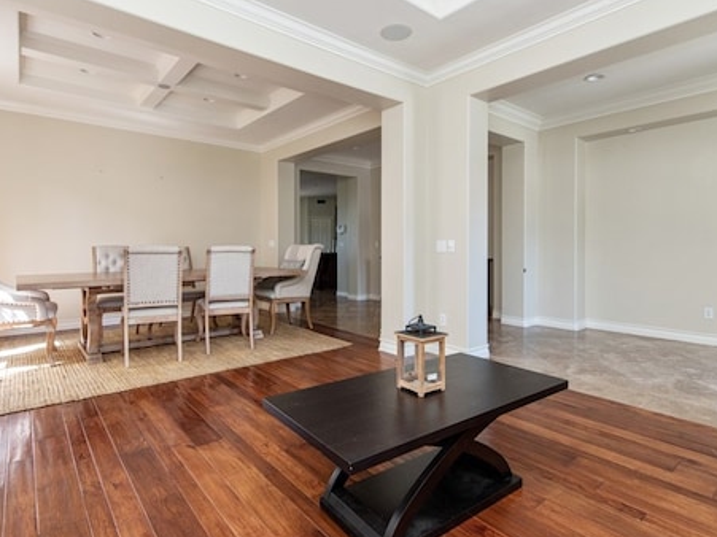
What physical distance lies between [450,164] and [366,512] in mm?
2975

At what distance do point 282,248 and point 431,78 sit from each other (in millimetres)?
3538

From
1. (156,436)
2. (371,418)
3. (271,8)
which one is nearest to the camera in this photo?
(371,418)

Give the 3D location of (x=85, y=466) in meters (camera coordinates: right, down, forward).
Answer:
(-1.28, 0.91, 1.84)

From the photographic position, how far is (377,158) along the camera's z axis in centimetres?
725

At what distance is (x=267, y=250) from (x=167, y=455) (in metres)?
4.67

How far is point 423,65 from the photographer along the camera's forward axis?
11.8ft

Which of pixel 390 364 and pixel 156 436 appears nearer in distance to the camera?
pixel 156 436

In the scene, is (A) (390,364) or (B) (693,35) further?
(A) (390,364)

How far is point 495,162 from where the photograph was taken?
591cm

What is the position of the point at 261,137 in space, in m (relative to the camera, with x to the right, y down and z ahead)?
(-1.50, -2.03, 5.90)

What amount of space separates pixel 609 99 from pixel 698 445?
3697mm

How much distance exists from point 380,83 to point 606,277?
12.1 feet

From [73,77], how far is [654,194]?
259 inches

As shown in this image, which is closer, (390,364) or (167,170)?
(390,364)

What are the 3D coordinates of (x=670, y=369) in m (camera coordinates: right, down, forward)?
(2.61, 0.83, 3.49)

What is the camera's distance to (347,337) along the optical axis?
454 cm

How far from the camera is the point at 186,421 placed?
2344 mm

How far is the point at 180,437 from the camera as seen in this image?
215 cm

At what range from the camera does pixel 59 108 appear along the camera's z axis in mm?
4542

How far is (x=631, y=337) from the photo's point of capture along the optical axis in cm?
467

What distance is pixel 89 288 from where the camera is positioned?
131 inches

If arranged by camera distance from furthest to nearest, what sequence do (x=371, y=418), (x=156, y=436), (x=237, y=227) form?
(x=237, y=227), (x=156, y=436), (x=371, y=418)
